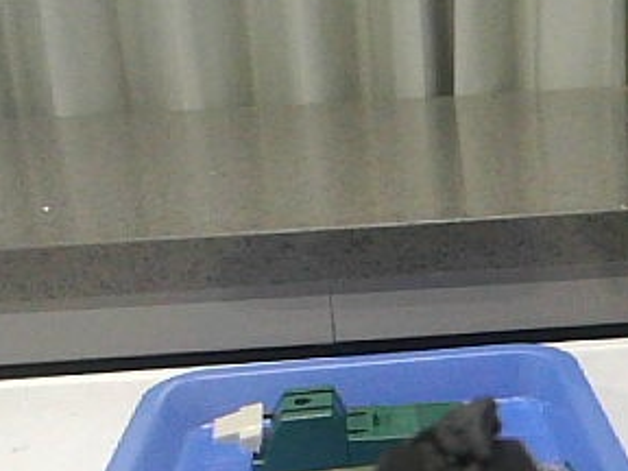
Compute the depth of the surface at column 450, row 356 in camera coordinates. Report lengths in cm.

65.4 cm

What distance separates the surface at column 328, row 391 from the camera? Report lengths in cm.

57.5 cm

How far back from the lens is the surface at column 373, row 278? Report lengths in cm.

73.6 cm

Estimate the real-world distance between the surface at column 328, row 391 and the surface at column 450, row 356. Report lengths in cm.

11.0 cm

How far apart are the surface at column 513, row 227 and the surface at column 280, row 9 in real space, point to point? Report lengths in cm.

62.9 cm

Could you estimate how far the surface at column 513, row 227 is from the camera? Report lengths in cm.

71.5 cm

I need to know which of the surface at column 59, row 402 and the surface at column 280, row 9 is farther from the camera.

The surface at column 280, row 9

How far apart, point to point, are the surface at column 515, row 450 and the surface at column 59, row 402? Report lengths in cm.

63.8 cm

